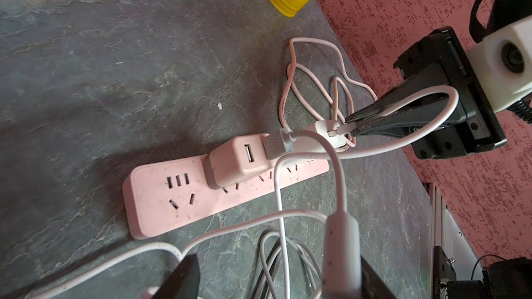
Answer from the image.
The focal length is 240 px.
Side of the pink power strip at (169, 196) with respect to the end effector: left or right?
left
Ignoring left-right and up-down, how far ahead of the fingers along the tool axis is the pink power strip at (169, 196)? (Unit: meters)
0.066
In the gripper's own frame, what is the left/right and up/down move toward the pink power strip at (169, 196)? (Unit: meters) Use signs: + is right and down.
(-0.070, 0.028)
